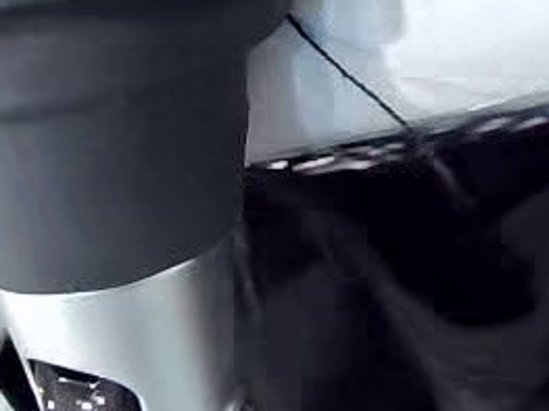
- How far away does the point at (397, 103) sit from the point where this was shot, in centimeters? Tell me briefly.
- From the viewpoint of this photo, the point at (397, 103) is 7.1 centimeters away.
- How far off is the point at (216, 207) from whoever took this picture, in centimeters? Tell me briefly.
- The distance from the camera to the point at (216, 207) is 6.9 centimeters.
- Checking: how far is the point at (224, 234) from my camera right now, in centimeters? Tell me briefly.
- Seen from the camera, the point at (224, 234) lies at a depth of 7.2 centimeters.
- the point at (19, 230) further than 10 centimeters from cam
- no
